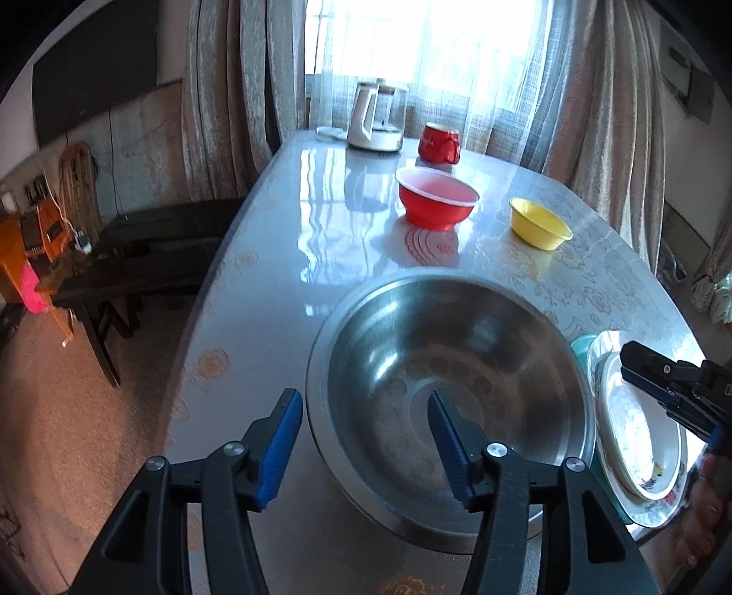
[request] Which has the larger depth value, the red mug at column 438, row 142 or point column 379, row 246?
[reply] The red mug at column 438, row 142
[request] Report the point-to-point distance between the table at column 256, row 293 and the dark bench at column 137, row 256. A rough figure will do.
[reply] Approx. 94 centimetres
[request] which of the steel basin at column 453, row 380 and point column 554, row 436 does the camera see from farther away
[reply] The steel basin at column 453, row 380
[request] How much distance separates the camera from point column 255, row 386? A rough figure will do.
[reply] Approx. 18 centimetres
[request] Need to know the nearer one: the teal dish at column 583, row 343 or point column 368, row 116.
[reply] The teal dish at column 583, row 343
